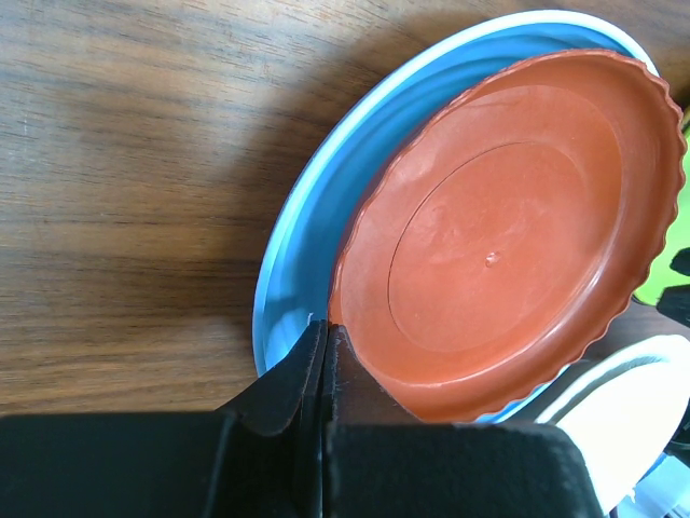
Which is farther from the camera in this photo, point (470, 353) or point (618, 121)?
point (470, 353)

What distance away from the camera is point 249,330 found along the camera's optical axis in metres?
0.166

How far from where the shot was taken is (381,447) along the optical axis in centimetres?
3.2

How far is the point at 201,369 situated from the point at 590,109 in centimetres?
18.3

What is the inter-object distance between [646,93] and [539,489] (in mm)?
176

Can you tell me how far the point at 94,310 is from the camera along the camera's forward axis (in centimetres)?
13.6

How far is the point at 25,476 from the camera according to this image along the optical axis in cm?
3.0

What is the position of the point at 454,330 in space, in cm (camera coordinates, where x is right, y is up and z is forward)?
(4.8, -3.2, 19.7)

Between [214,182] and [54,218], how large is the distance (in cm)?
4.6

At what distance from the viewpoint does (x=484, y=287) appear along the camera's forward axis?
0.634ft

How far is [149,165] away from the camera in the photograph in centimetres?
12.3

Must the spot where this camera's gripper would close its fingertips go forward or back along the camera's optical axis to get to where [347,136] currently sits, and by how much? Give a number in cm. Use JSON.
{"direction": "back", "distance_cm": 2.6}

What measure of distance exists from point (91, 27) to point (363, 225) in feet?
0.301

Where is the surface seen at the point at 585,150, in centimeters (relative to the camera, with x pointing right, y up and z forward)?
(9.9, 4.8, 17.7)

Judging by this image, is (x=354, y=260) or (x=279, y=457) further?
(x=354, y=260)

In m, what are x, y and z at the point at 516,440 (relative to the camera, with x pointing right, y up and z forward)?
(0.013, -0.014, 0.032)

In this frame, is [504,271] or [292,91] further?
[504,271]

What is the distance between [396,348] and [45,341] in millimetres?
129

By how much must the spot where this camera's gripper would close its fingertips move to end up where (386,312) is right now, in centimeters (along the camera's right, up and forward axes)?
(2.2, 0.4, 2.4)

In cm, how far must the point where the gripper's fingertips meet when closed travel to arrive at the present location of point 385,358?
4.5

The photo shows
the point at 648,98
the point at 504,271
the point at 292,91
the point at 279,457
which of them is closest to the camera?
the point at 279,457

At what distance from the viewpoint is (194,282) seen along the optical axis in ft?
0.480

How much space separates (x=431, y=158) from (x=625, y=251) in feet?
0.429

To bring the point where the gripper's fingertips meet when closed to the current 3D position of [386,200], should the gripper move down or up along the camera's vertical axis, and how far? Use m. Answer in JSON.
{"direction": "up", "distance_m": 0.046}

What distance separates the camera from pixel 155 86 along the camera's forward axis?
0.376 feet

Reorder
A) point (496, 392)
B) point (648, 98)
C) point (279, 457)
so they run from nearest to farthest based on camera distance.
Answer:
point (279, 457) → point (648, 98) → point (496, 392)

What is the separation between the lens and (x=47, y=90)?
0.105m
